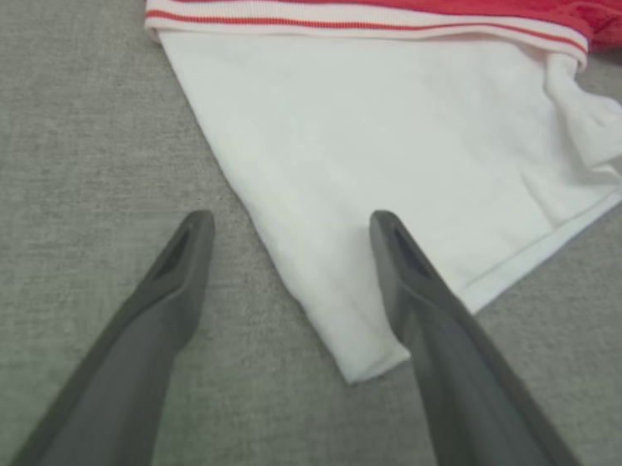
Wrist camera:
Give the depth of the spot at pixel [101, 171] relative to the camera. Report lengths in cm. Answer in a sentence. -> The range from the camera to the spot at pixel [101, 171] is 11.5 cm.
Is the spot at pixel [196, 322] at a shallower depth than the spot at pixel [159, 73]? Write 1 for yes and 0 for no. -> 1
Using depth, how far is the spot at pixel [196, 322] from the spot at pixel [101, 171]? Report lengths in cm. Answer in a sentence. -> A string stretched from the spot at pixel [196, 322] to the spot at pixel [101, 171] would measure 6.0 cm.
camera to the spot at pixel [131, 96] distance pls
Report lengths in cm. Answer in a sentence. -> From where the picture was taken, the spot at pixel [131, 96] is about 12.9 cm away.
